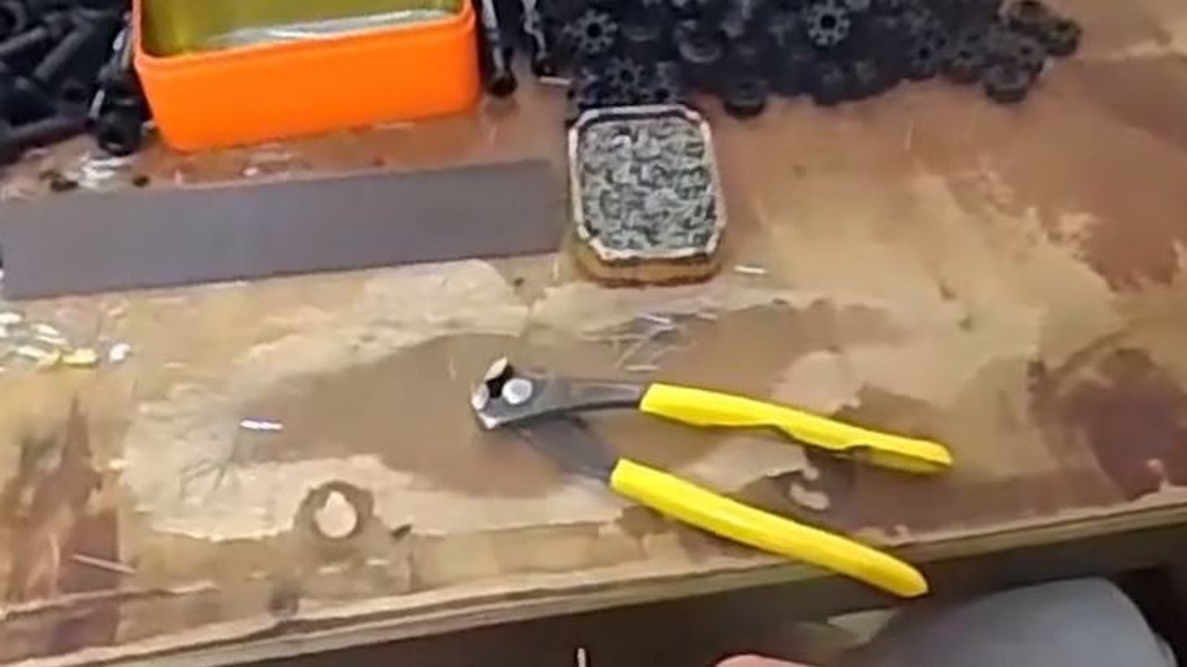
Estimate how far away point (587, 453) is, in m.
0.425
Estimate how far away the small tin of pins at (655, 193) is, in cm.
50.5
